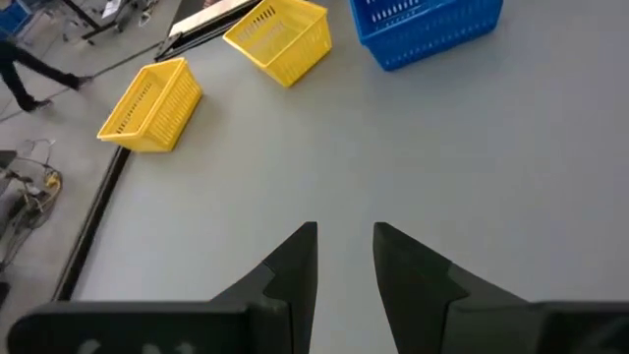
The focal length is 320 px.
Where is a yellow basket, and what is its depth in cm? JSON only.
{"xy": [147, 121], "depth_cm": 45.7}
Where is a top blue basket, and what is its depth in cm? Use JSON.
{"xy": [409, 29], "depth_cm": 32.5}
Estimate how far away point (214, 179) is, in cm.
42.1
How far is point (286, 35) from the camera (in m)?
0.513
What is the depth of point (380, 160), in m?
0.323
